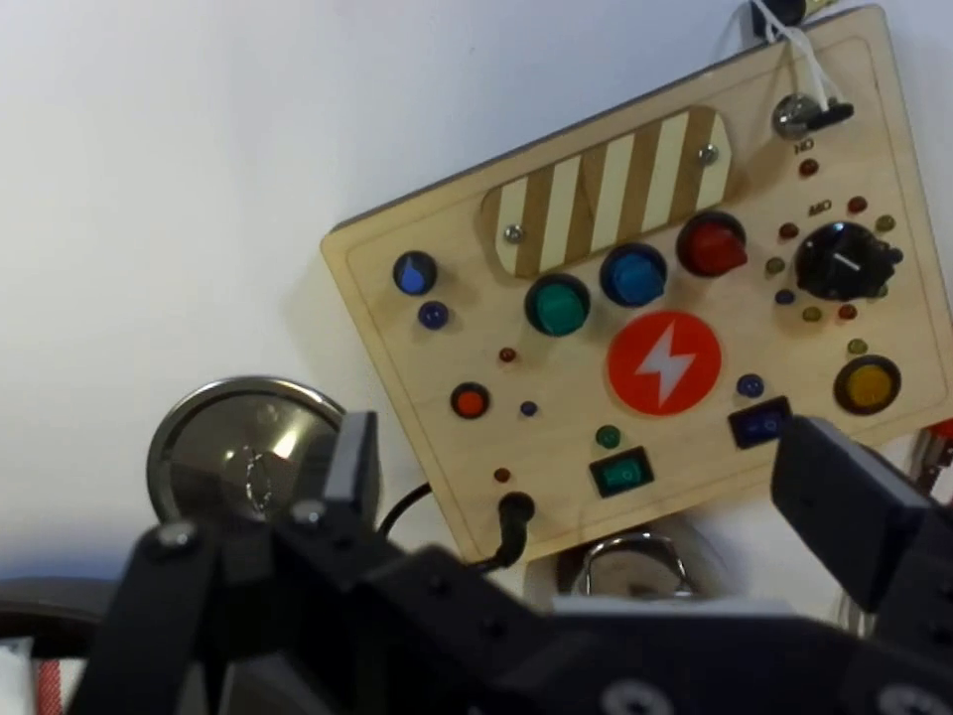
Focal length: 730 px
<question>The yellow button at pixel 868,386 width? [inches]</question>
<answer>The width across the yellow button at pixel 868,386 works out to 0.9 in.</answer>
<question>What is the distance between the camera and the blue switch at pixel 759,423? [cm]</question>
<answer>Relative to the camera, the blue switch at pixel 759,423 sits at a depth of 25.4 cm.</answer>
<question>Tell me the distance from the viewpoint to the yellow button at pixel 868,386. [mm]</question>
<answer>Along the camera's viewing axis, the yellow button at pixel 868,386 is 248 mm out.</answer>
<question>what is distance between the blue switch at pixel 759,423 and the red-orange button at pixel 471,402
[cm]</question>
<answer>The segment joining the blue switch at pixel 759,423 and the red-orange button at pixel 471,402 has a length of 10.1 cm.</answer>
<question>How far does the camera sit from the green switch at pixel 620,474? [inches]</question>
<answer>The camera is separated from the green switch at pixel 620,474 by 10.4 in.</answer>
